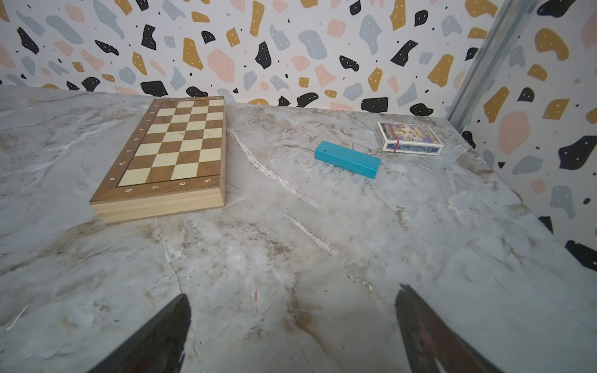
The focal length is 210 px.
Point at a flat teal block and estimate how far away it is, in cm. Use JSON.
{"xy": [347, 158], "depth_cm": 29.1}
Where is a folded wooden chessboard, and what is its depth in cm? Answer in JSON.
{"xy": [168, 151], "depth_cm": 26.0}
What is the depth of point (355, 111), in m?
0.428
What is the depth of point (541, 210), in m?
0.278
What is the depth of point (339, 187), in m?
0.270
